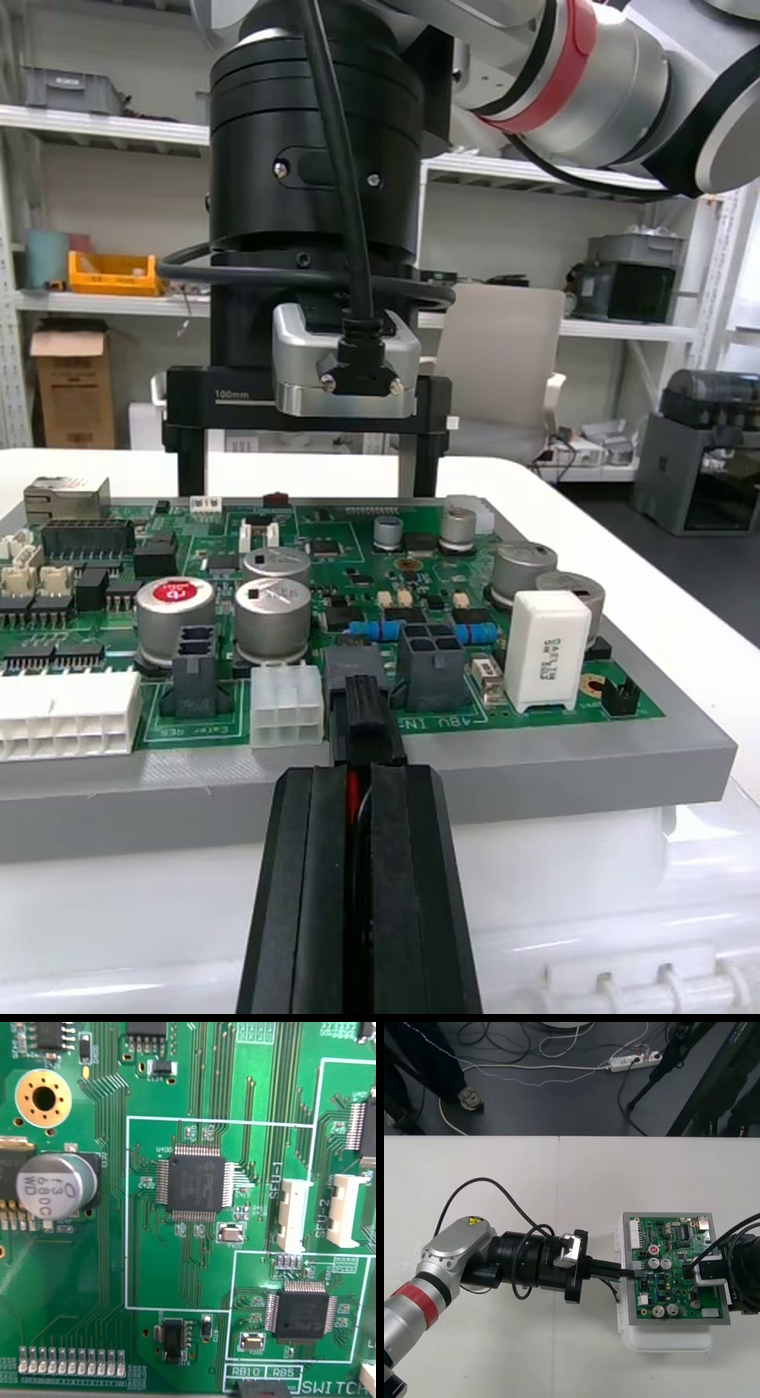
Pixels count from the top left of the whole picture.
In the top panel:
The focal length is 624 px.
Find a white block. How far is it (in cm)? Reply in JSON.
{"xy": [547, 650], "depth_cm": 13.6}
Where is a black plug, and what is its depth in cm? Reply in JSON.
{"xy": [362, 721], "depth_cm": 11.6}
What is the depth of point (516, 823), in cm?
13.7
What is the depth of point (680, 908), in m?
0.145
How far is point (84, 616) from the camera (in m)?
0.171
